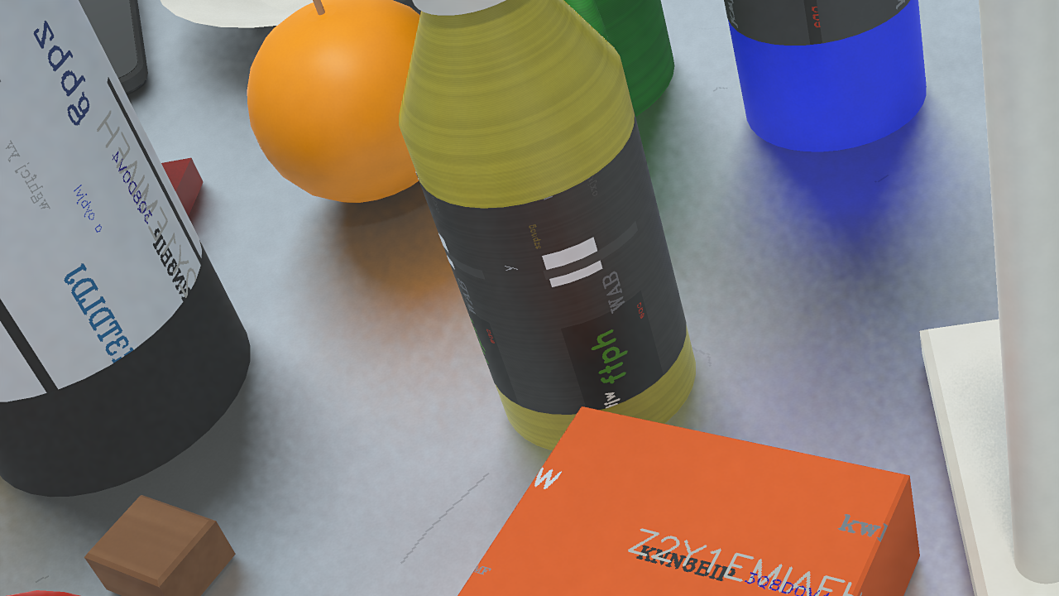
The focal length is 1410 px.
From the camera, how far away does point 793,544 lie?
0.30 meters

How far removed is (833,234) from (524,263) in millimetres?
125

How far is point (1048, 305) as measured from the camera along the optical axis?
0.25 m

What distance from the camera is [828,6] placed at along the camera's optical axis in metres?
0.42

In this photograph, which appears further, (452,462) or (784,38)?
(784,38)

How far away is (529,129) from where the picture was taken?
1.042 feet

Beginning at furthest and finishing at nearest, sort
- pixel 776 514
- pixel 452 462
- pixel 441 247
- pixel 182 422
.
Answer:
pixel 441 247, pixel 182 422, pixel 452 462, pixel 776 514

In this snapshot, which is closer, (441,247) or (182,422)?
(182,422)

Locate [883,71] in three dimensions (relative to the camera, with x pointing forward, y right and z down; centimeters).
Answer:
(43.9, 11.0, -7.0)

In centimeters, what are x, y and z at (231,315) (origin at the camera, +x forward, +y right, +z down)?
(44.2, -9.3, 0.6)

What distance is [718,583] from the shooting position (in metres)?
0.30

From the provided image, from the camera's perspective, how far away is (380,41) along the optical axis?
460 millimetres

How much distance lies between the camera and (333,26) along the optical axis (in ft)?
1.52

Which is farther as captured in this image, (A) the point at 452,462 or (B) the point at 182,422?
(B) the point at 182,422

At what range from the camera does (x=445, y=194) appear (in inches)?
13.16

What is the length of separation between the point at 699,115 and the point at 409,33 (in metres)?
0.10

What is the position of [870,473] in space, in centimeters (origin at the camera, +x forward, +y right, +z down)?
(31.1, 7.5, 3.9)

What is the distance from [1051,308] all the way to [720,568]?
0.09 meters

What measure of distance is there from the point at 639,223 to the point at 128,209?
143mm

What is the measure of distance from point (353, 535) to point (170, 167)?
0.694ft

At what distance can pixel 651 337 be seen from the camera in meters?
0.36

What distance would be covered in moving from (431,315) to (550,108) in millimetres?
138

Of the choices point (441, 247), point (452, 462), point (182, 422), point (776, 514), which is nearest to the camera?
point (776, 514)
